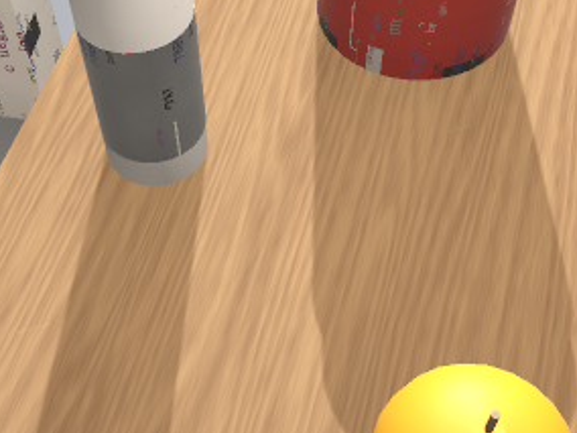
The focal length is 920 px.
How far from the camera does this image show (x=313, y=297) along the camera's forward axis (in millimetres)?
342

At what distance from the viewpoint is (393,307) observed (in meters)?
0.340

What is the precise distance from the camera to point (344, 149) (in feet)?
1.258

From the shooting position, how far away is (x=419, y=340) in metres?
0.332

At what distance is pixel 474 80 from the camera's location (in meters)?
0.406

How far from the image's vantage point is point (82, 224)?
361mm

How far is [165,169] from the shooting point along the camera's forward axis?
1.196 feet

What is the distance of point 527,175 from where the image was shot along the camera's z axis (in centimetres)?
37.6
